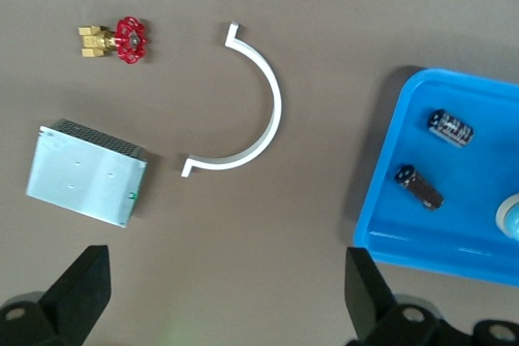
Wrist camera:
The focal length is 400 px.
To put a marker next to the capacitor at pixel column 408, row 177 on the side nearest the valve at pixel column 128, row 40, should it go on the right or left of the capacitor in the photo? Answer in JSON.
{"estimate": "left"}
If the arm jogs its gripper a bit to the left in the camera image, does that move it away from or toward the capacitor? Answer in JSON.
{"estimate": "away from"}
In a y-up frame laid over the photo, is the y component of the offset vector from the capacitor toward the valve negative or positive? Answer in JSON.
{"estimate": "positive"}
Would nudging the valve a little to the left in the camera's view make the gap between the valve and the gripper larger or smaller? Answer in JSON.
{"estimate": "larger"}
If a printer prints this photo starting from its bottom edge, which of the valve or the capacitor gets printed first? Answer in JSON.
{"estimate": "the capacitor"}
